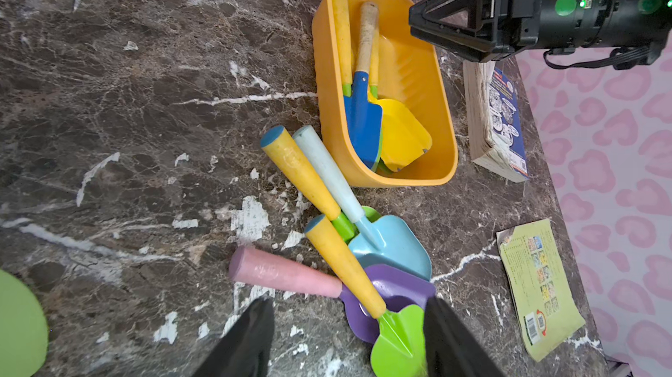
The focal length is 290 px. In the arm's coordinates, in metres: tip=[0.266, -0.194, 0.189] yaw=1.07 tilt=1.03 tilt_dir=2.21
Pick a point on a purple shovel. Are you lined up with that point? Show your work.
Purple shovel: pixel (256, 267)
Going straight down, the gripper lands at: (220, 298)
Gap right in the image: about 0.017 m
Gap up in the image: about 0.021 m
Image right, in the arm's axes = (cos(yaw), sin(yaw)) = (cos(1.07), sin(1.07)) = (0.480, 0.877)
Image up, in the arm's axes = (-sin(yaw), cos(yaw)) = (-0.877, 0.480)
Move = gap right * image right + gap up * image up = 0.017 * (0.480, 0.877) + 0.021 * (-0.877, 0.480) = (-0.010, 0.025) m
New position = tip + move = (0.266, -0.194) + (-0.010, 0.025) = (0.256, -0.169) m
Length of the move = sqrt((-0.010)^2 + 0.025^2) = 0.027 m
Lined up (within 0.02 m)? 0.027 >= 0.02, so no
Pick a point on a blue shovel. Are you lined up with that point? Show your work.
Blue shovel: pixel (385, 242)
Going straight down, the gripper lands at: (220, 298)
Gap right in the image: about 0.149 m
Gap up in the image: about 0.048 m
Image right, in the arm's axes = (cos(yaw), sin(yaw)) = (cos(1.07), sin(1.07)) = (0.480, 0.877)
Image up, in the arm's axes = (-sin(yaw), cos(yaw)) = (-0.877, 0.480)
Move = gap right * image right + gap up * image up = 0.149 * (0.480, 0.877) + 0.048 * (-0.877, 0.480) = (0.029, 0.154) m
New position = tip + move = (0.266, -0.194) + (0.029, 0.154) = (0.295, -0.040) m
Length of the move = sqrt(0.029^2 + 0.154^2) = 0.157 m
Lined up (within 0.02 m)? 0.157 >= 0.02, so no
